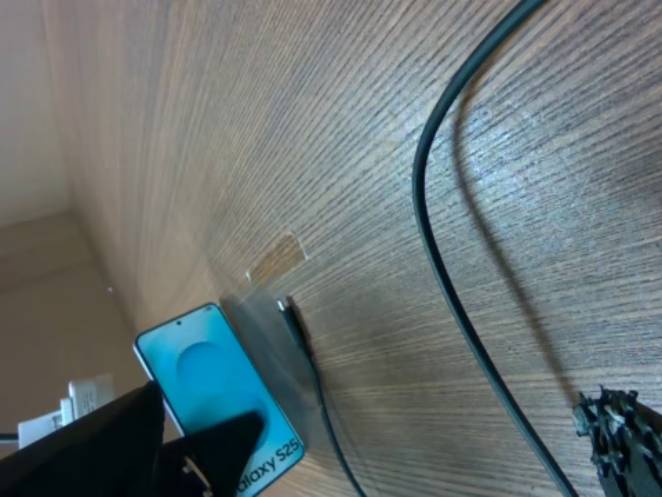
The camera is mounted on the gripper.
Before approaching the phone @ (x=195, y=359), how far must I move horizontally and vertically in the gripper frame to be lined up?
13.9 centimeters to the left and 14.3 centimeters down
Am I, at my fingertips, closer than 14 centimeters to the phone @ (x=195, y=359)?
nope
